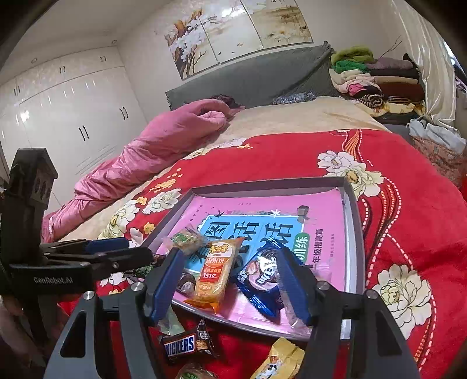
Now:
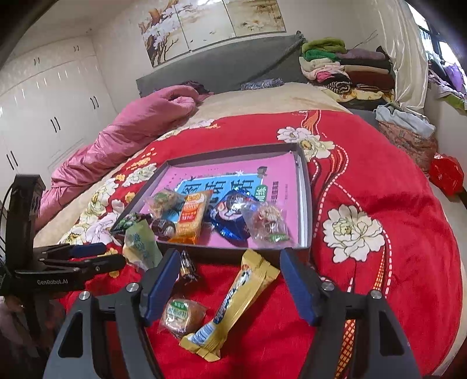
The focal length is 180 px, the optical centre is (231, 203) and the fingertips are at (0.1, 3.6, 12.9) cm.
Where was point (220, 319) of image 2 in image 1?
out of view
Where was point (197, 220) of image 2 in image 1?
[221, 282]
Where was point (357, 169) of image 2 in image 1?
[411, 213]
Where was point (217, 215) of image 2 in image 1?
[246, 279]
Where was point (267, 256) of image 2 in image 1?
[303, 344]
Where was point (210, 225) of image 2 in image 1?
[237, 287]
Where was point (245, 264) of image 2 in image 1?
[273, 356]
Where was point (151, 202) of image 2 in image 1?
[169, 243]
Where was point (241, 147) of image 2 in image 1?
[278, 179]
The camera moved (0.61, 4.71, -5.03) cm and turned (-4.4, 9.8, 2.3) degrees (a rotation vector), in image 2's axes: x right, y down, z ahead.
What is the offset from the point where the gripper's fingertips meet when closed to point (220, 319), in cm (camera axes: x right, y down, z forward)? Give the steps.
In image 1: out of view, so can't triangulate
Estimated depth ≈ 12.5 cm
Right of the camera ≈ -0.9 cm
Down from the camera ≈ 9.5 cm
From the fingertips = (right, down, depth) - fingertips = (-0.9, 9.5, 12.5) - (0.1, 3.6, 12.9) = (-1.0, 5.9, -0.4) cm
Between the fingers? no
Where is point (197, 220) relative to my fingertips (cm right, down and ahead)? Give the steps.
In image 1: (221, 282)
Lens distortion: too large to triangulate
Estimated depth ≈ 22.1 cm
Right of the camera = (x - centre x) * depth / focal length = (197 - 231) * 22.1 / 180 = -4.2 cm
Down from the camera = (y - centre y) * depth / focal length = (220 - 203) * 22.1 / 180 = 2.1 cm
From the fingertips = (right, down, depth) - fingertips = (-4.2, 2.1, 22.1) - (0.1, 3.6, 12.9) = (-4.3, -1.5, 9.2) cm
Between the fingers? no
